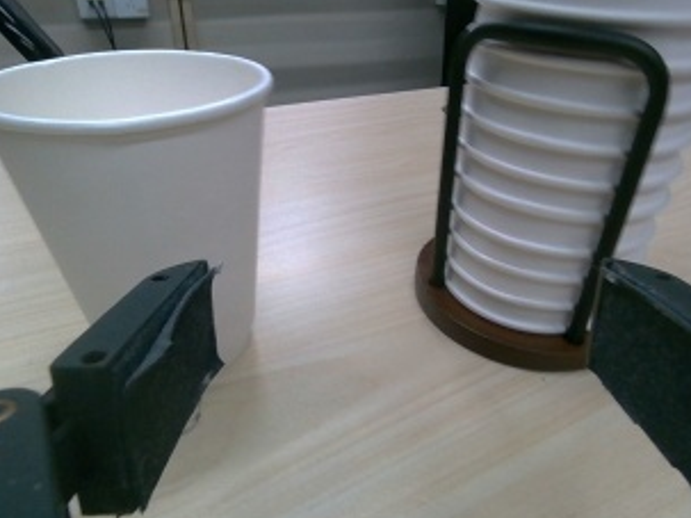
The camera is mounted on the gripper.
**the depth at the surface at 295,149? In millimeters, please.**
Around 404 millimeters.

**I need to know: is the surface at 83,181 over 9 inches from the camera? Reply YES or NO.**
NO.

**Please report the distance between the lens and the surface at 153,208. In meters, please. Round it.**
The depth is 0.15 meters.

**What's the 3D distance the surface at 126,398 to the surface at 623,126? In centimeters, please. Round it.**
They're about 16 centimeters apart.

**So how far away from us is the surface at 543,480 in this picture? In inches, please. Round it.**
That's 6 inches.

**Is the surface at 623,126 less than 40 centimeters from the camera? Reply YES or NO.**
YES.

